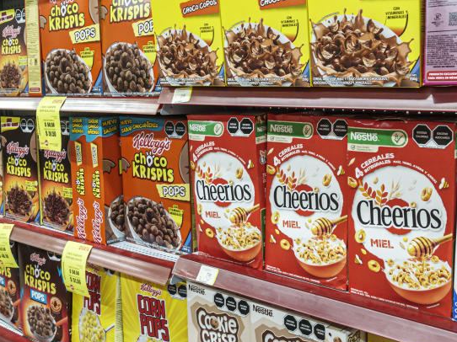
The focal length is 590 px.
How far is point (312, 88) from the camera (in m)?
0.949
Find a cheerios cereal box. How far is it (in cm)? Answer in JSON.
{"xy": [402, 211], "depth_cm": 89.8}
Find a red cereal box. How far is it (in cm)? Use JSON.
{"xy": [308, 198], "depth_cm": 100.1}
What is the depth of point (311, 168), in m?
0.993
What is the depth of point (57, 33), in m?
1.344
